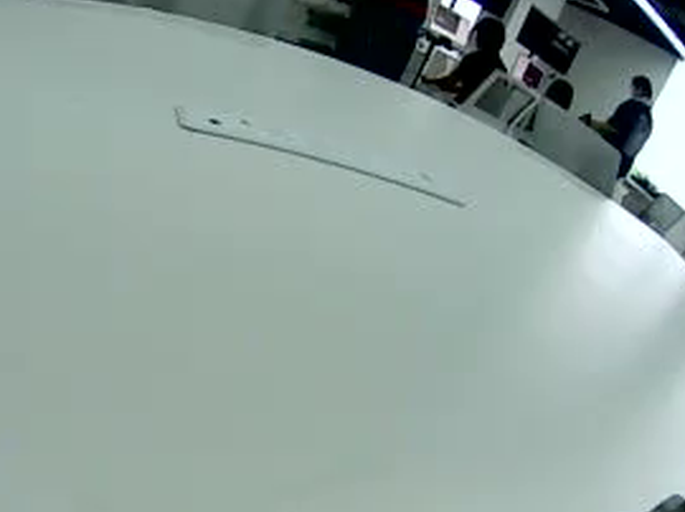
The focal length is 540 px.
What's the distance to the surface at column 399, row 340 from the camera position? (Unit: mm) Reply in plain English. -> Roughly 290mm from the viewpoint.
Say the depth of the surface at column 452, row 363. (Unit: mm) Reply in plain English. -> About 298mm from the camera.
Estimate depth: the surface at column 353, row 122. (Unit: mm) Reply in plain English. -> Maybe 645mm.
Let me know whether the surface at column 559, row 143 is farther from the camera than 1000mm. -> Yes
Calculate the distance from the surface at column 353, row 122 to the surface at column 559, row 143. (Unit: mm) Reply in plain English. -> Roughly 1269mm.
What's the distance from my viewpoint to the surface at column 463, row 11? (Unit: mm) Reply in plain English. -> Its depth is about 3611mm.
